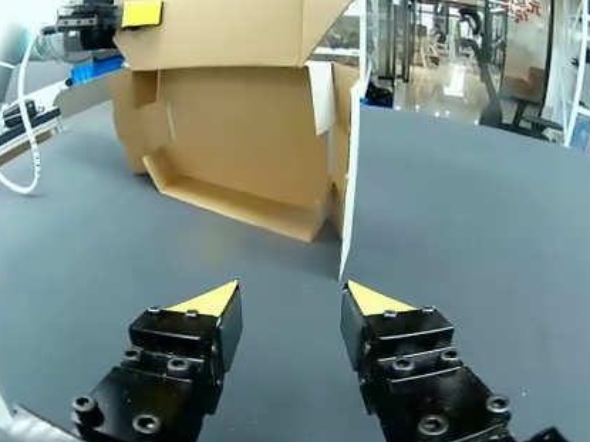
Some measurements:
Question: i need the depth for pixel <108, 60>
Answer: About 1.645 m

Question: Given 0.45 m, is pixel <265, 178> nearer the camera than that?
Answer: Yes

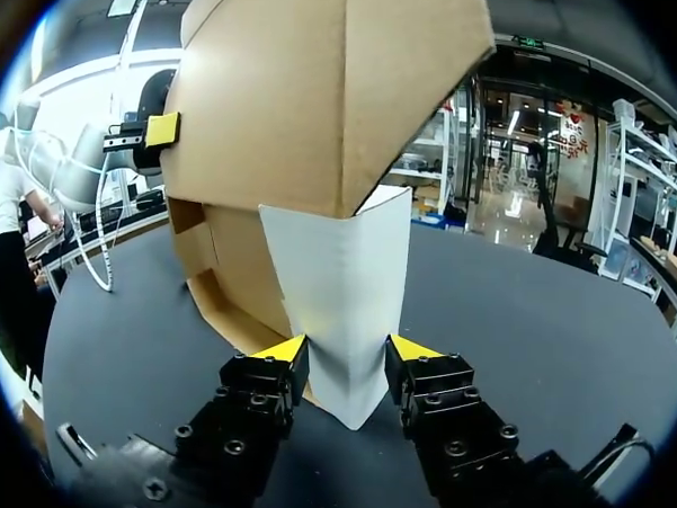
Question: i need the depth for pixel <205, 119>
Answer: About 0.093 m

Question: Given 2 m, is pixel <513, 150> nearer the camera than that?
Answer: No

